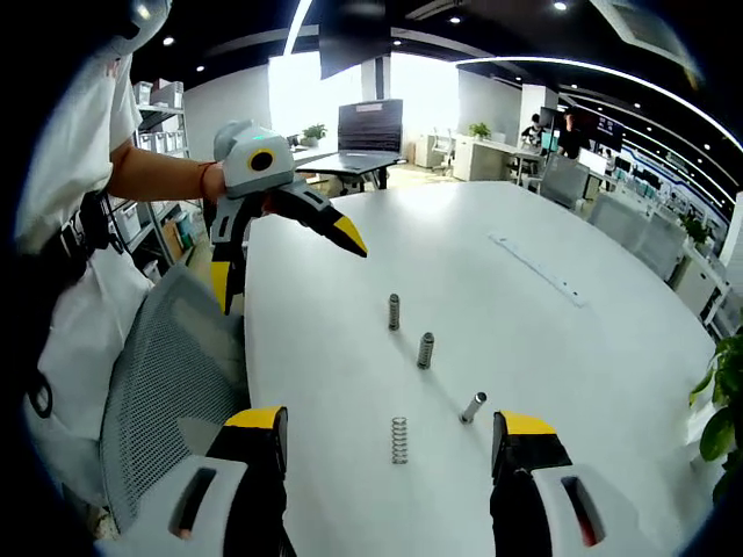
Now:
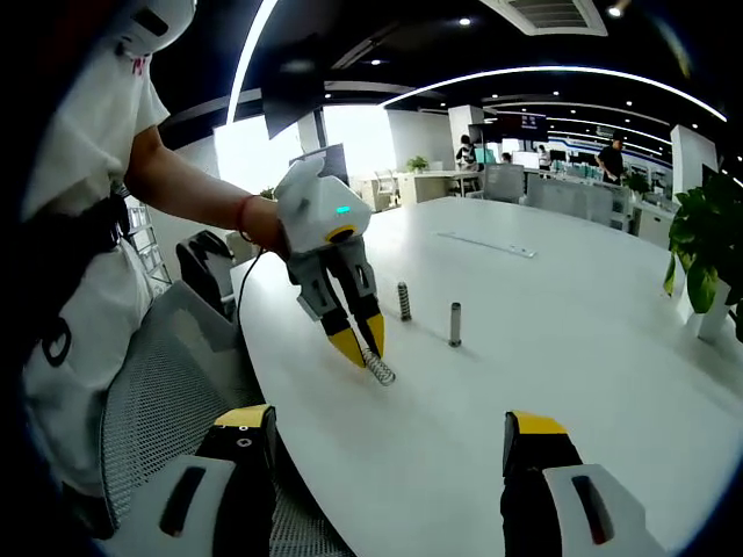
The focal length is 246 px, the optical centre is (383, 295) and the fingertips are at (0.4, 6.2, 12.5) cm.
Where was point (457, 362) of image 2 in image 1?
[460, 444]
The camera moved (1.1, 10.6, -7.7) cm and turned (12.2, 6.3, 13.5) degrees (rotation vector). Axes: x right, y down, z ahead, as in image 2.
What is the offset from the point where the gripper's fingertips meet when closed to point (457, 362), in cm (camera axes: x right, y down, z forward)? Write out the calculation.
Match in image 1: (460, 444)
Lens distortion: too large to triangulate
Estimated depth: about 27.4 cm
Right of the camera: about 8.8 cm
Down from the camera: about 7.9 cm
Offset = (right, down, depth) - fingertips = (8.8, 7.9, 27.4) - (0.4, 6.2, 12.5) = (8.4, 1.7, 14.9) cm
Between the fingers? no
